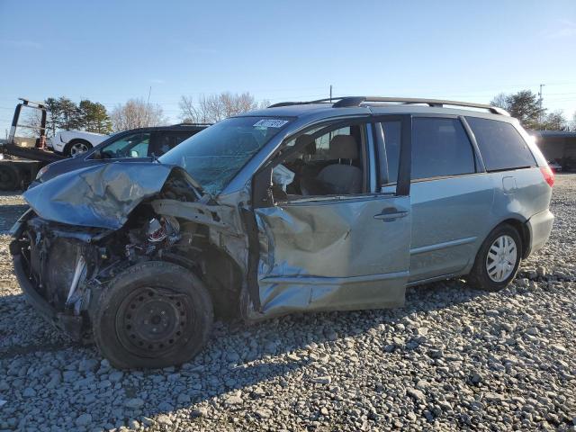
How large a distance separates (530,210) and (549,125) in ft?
222

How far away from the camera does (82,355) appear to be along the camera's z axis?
342 centimetres

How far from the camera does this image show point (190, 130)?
992cm

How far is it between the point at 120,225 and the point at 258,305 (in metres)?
1.11

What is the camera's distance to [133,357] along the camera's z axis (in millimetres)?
3160

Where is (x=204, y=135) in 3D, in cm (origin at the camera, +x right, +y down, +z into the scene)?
(-80, -77, 451)

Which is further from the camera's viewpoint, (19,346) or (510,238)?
(510,238)

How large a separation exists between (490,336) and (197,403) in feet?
8.13

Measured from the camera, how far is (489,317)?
4312 millimetres

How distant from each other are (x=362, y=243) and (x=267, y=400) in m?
1.37

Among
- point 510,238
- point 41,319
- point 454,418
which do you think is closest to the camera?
point 454,418

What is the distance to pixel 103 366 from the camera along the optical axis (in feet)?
10.7

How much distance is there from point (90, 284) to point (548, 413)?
3029mm

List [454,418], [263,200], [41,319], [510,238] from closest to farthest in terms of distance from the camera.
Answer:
[454,418]
[263,200]
[41,319]
[510,238]

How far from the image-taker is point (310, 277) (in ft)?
11.5

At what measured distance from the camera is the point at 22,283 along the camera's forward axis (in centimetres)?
364

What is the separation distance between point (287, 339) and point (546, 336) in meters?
2.21

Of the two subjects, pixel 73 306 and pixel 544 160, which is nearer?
pixel 73 306

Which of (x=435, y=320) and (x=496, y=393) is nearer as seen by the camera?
(x=496, y=393)

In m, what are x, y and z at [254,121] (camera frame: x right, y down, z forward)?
(-0.30, -0.85, 4.20)

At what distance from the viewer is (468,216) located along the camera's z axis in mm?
4465

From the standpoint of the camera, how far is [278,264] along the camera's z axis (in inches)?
135

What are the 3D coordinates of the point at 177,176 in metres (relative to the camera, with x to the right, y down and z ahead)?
(-0.79, -0.28, 3.35)
